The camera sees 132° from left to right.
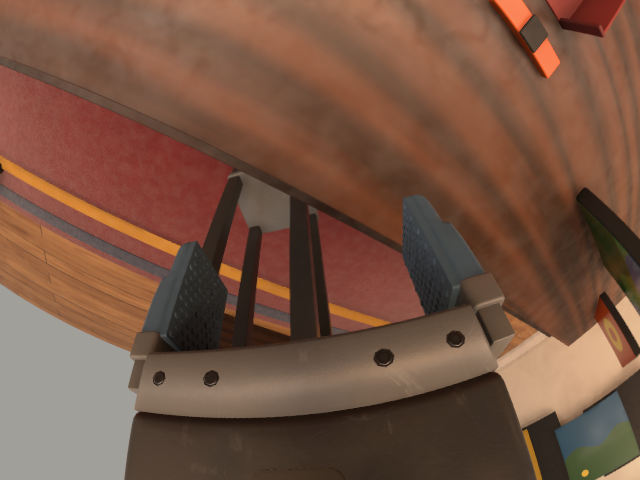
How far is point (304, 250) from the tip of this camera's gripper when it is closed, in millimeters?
208

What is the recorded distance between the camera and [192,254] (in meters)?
0.115

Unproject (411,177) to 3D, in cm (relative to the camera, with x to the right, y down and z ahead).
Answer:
(8.0, -5.5, 23.1)

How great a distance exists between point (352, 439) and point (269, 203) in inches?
23.16

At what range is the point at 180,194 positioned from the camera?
1.043 meters

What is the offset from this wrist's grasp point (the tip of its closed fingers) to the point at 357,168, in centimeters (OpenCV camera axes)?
(3.8, -6.3, 9.2)

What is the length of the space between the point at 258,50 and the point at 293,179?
107 mm

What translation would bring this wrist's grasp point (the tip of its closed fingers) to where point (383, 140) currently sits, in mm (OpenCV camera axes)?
(58, -84, 77)

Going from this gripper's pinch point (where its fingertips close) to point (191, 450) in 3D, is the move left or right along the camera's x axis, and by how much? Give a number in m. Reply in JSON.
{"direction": "left", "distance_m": 0.022}

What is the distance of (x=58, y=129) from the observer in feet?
2.442

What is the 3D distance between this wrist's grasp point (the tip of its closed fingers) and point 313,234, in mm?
445

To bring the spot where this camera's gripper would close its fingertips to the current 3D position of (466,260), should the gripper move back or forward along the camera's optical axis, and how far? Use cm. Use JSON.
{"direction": "back", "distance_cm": 4.9}

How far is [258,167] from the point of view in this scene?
0.215 meters

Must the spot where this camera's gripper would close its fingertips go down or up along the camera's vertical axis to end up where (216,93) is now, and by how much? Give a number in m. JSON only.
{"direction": "up", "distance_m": 0.110}

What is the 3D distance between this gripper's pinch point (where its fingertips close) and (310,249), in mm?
220

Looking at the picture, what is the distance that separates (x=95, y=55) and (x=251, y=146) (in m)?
0.157

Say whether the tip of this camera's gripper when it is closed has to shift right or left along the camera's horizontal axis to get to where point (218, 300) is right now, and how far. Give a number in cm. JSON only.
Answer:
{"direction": "left", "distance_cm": 4.4}

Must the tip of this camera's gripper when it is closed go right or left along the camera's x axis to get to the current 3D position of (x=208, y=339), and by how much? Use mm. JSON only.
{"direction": "left", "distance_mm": 42}

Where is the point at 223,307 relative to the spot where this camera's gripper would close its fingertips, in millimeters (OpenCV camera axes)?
(-42, 30, 4)

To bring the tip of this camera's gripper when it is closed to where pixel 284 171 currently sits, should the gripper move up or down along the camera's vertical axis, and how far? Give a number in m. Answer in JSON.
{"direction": "up", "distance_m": 0.060}
